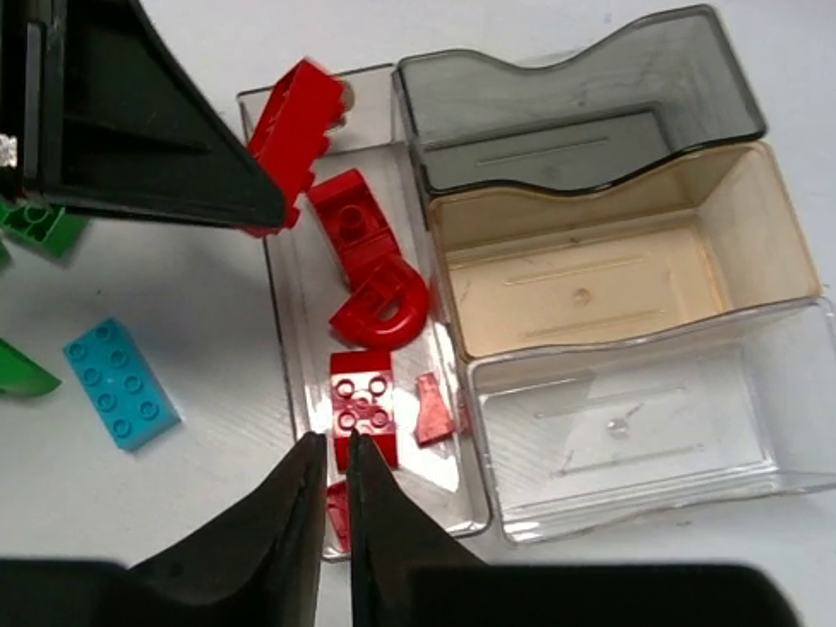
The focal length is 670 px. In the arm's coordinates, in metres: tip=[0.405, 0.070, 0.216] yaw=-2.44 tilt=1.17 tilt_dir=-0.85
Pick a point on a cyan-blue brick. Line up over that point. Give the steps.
Cyan-blue brick: at (120, 382)
Where the gripper would land: (370, 516)
Error right in the picture ~ -0.127 m
Error up in the picture ~ 0.065 m
Picture right, in the arm's axes = (cos(yaw), sin(yaw)) = (cos(-2.44), sin(-2.44)) = (-0.764, -0.645)
Picture up, in the arm's axes = (-sin(yaw), cos(yaw)) = (0.645, -0.764)
Move = error right * picture right + error up * picture up = -0.127 * (-0.764, -0.645) + 0.065 * (0.645, -0.764) = (0.139, 0.032) m
New position = tip + move = (0.405, 0.070) + (0.139, 0.032) = (0.544, 0.102) m
Distance to move = sqrt(0.139**2 + 0.032**2) = 0.143 m
Lined up already (within 0.02 m)? 0.143 >= 0.02, so no
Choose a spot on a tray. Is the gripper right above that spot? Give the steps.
Tray: at (672, 408)
Where the gripper would land: (370, 516)
Error right in the picture ~ 0.156 m
Error up in the picture ~ 0.056 m
Picture right, in the arm's axes = (cos(yaw), sin(yaw)) = (cos(-2.44), sin(-2.44)) = (-0.764, -0.645)
Picture up, in the arm's axes = (-sin(yaw), cos(yaw)) = (0.645, -0.764)
Move = error right * picture right + error up * picture up = 0.156 * (-0.764, -0.645) + 0.056 * (0.645, -0.764) = (-0.083, -0.143) m
New position = tip + move = (0.405, 0.070) + (-0.083, -0.143) = (0.322, -0.073) m
Distance to move = sqrt((-0.083)**2 + (-0.143)**2) = 0.165 m
Lined up (within 0.02 m)? 0.165 >= 0.02, so no
